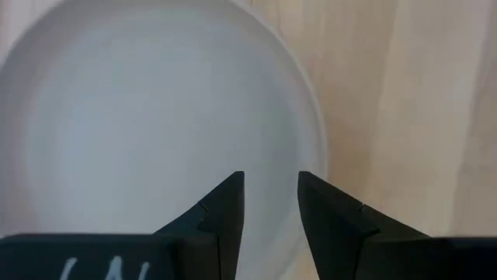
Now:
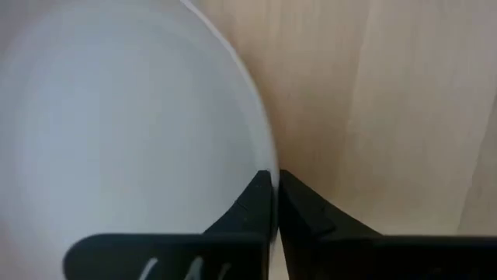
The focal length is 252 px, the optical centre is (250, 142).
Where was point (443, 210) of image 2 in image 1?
[456, 193]
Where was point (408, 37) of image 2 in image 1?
[426, 81]
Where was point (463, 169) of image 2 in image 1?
[465, 164]
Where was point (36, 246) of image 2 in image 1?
hidden
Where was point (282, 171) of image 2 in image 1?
on the gripper
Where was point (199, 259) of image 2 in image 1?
on the gripper
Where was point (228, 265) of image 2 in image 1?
on the gripper
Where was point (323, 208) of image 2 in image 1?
on the gripper
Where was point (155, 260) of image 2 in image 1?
on the gripper
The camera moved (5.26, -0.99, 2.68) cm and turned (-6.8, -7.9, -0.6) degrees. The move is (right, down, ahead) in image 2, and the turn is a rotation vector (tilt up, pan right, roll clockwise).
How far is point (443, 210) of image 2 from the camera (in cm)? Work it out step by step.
Same point in image 1: (456, 193)
Lens distortion: small
With the camera's turn undone = (456, 193) rotated by (6.8, 7.9, 0.6) degrees = (516, 170)
Disparity in x = 516 - 443 = 73 px
Pixels from centre = 516 - 250 = 266 px
Depth = (focal length * move right - pixels from centre * move ahead) / disparity = (252 * 5.26 - 266 * 2.68) / 73 = (1325.52 - 712.88) / 73 = 612.64 / 73 = 8.4 cm
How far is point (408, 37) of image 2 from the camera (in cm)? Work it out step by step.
Same point in image 1: (426, 81)
Lens distortion: small
With the camera's turn undone = (426, 81) rotated by (6.8, 7.9, 0.6) degrees = (493, 41)
Disparity in x = 493 - 408 = 85 px
Pixels from centre = 493 - 250 = 243 px
Depth = (focal length * move right - pixels from centre * move ahead) / disparity = (252 * 5.26 - 243 * 2.68) / 85 = (1325.52 - 651.24) / 85 = 674.28 / 85 = 7.9 cm
